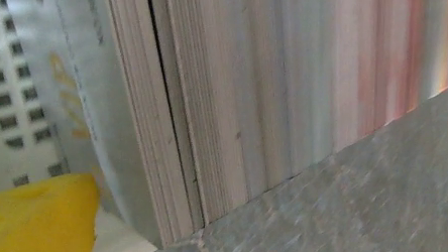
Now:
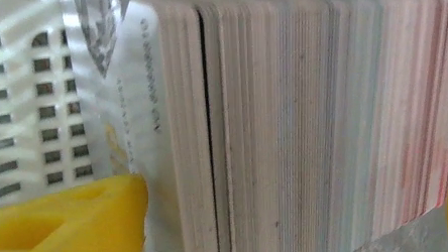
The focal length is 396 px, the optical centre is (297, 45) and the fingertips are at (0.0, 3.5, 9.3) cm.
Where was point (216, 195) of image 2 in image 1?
[171, 107]
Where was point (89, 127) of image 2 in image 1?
[34, 68]
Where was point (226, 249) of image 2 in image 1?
[188, 162]
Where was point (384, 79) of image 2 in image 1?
out of view
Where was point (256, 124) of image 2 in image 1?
[206, 33]
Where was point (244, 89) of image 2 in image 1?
out of view
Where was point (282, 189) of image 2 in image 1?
[239, 100]
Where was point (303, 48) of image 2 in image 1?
out of view
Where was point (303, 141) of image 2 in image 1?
[256, 51]
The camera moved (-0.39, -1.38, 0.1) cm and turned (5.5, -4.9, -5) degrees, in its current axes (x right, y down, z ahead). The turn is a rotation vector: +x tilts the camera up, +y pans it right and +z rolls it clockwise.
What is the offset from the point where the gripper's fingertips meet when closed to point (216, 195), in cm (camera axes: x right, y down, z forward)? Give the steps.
In image 1: (171, 107)
Lens distortion: small
With the camera's turn undone = (171, 107) rotated by (-5.5, 4.9, 5) degrees = (199, 135)
Shift in y = 135 − 195 = -60 px
Pixels from centre = 135 − 45 = 90 px
Depth = (focal length × move down − pixels from centre × move ahead) / shift = (396 × (-1.38) − 90 × 0.1) / (-60) = (-546.48 − 9) / (-60) = -555.48 / (-60) = 9.3 cm
Right of the camera = (x − centre x) × depth / focal length = (216 − 297) × 9.3 / 396 = -1.9 cm
Down from the camera = (y − centre y) × depth / focal length = (195 − 45) × 9.3 / 396 = 3.5 cm
Offset = (right, down, depth) − fingertips = (-1.9, 3.5, 9.3) − (0.0, 3.5, 9.3) = (-1.9, 0.0, 0.0) cm
If I closed now, would that point be between the fingertips? yes
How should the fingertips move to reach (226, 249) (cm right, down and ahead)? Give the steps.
In image 1: (188, 162)
Lens distortion: small
With the camera's turn undone = (188, 162) rotated by (-5.5, 4.9, 5) degrees = (209, 193)
Shift in y = 193 − 249 = -56 px
Pixels from centre = 193 − 45 = 148 px
Depth = (focal length × move down − pixels from centre × move ahead) / shift = (396 × (-1.38) − 148 × 0.1) / (-56) = (-546.48 − 14.8) / (-56) = -561.28 / (-56) = 10.0 cm
Right of the camera = (x − centre x) × depth / focal length = (226 − 297) × 10.0 / 396 = -1.8 cm
Down from the camera = (y − centre y) × depth / focal length = (249 − 45) × 10.0 / 396 = 5.2 cm
Offset = (right, down, depth) − fingertips = (-1.8, 5.2, 10.0) − (0.0, 3.5, 9.3) = (-1.8, 1.7, 0.7) cm
If I closed now, would that point be between the fingertips? no
